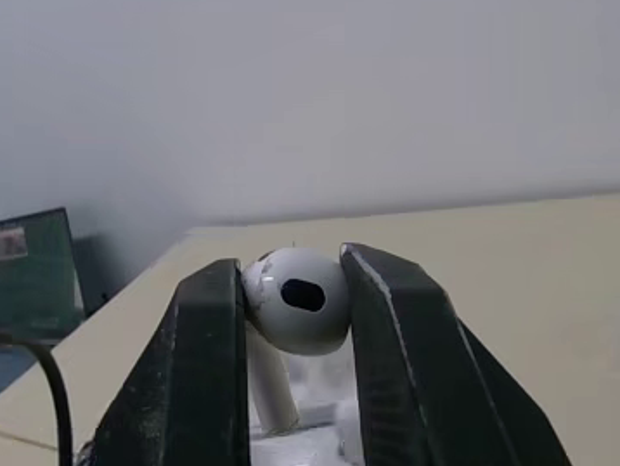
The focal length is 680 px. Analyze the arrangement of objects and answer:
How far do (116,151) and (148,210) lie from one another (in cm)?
9.3

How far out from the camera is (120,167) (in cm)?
91.6

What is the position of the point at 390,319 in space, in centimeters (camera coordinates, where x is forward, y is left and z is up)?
(7.7, -0.9, -1.0)

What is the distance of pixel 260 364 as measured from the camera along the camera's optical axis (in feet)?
0.353

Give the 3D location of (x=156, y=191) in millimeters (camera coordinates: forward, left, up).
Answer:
(909, 210, 56)

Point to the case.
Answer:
(303,463)

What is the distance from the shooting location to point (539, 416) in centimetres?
6.9

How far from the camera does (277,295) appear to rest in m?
0.093

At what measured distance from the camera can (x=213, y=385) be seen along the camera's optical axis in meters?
0.067

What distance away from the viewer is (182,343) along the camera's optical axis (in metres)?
0.073

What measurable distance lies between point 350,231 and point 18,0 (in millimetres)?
531

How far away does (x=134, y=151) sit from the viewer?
0.889 meters

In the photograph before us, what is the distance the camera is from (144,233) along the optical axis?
0.960 metres
